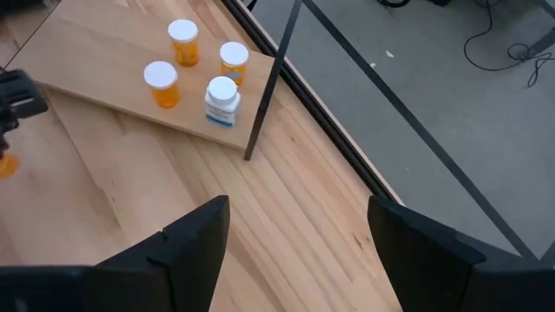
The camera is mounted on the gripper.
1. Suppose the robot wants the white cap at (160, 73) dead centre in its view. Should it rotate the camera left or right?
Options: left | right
left
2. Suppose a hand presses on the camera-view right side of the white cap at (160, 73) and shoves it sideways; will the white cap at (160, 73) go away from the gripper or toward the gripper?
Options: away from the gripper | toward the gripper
away from the gripper
